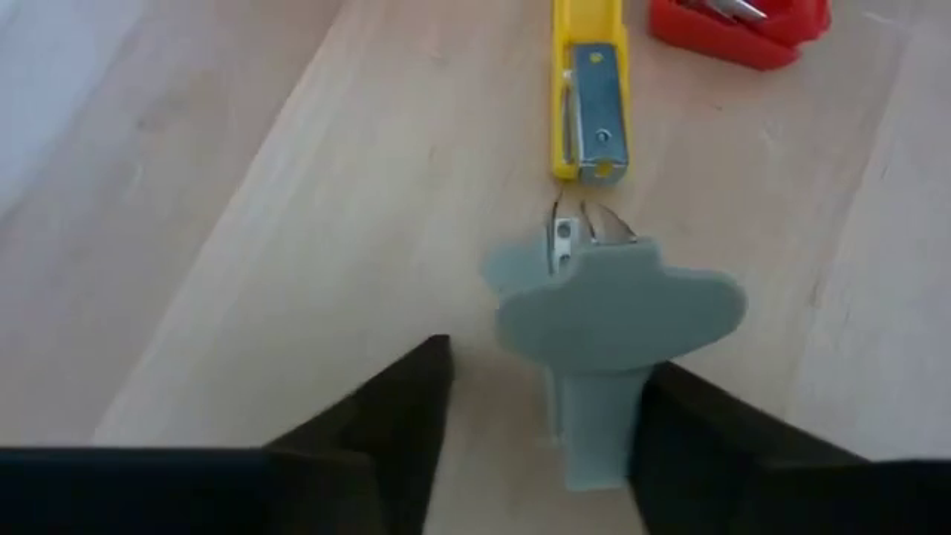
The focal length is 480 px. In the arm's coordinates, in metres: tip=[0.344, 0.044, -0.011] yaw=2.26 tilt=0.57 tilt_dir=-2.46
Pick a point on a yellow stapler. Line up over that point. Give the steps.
Yellow stapler: at (589, 89)
Where the gripper would land: (524, 356)
Error right in the image ≈ 0.014 m
Error up in the image ≈ 0.057 m
Image right, in the arm's axes = (cos(yaw), sin(yaw)) = (cos(2.26), sin(2.26)) = (-0.636, 0.772)
Image up, in the arm's axes = (-sin(yaw), cos(yaw)) = (-0.772, -0.636)
Move = error right × image right + error up × image up = 0.014 × (-0.636, 0.772) + 0.057 × (-0.772, -0.636) = (-0.053, -0.025) m
Goal = tip + move = (0.344, 0.044) + (-0.053, -0.025) = (0.291, 0.019) m
Distance to move = √((-0.053)² + (-0.025)²) = 0.059 m
Lined up before the move (within 0.02 m)? 0.059 ≥ 0.02, so no
